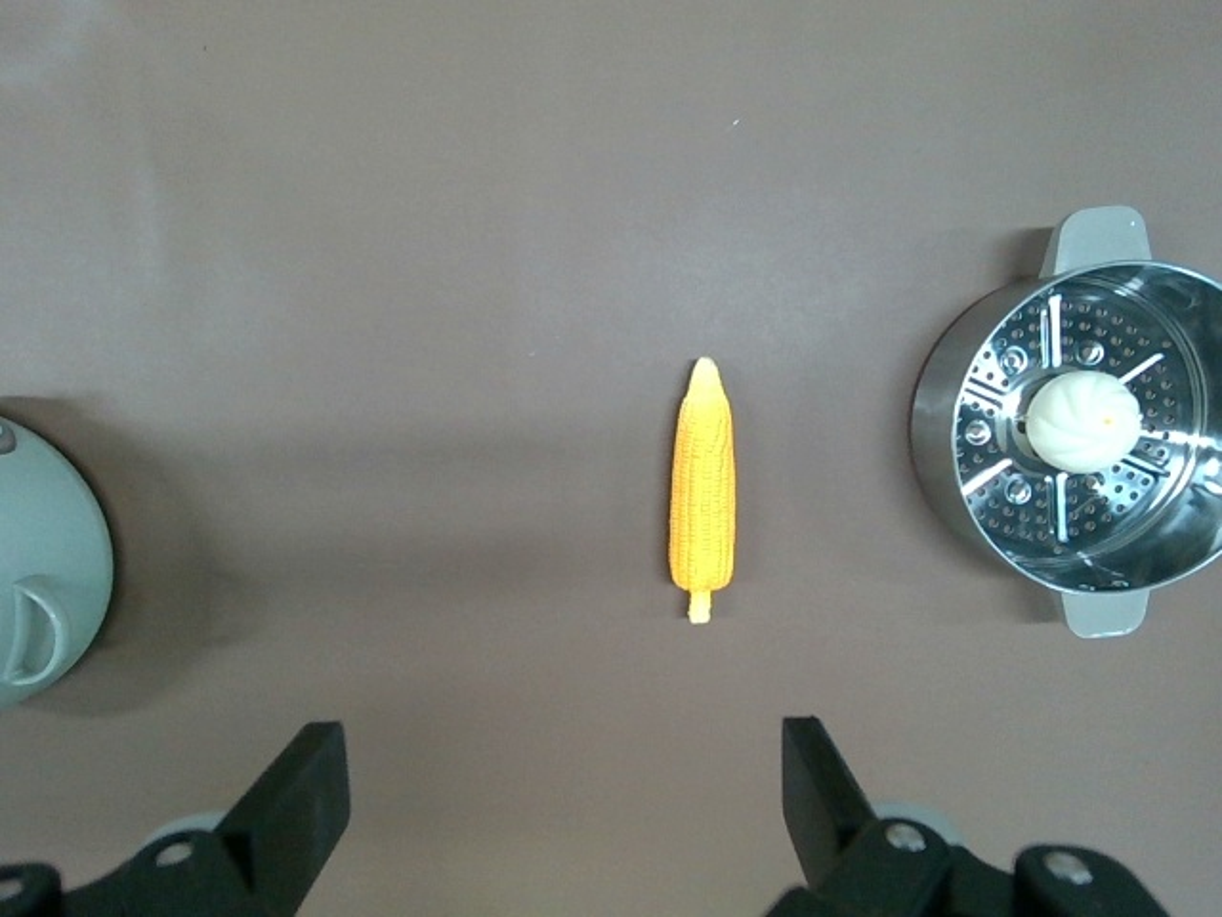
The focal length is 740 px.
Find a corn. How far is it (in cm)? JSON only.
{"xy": [701, 476], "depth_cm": 56.0}
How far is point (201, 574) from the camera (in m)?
0.612
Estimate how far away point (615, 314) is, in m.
0.580
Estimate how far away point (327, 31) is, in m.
0.553
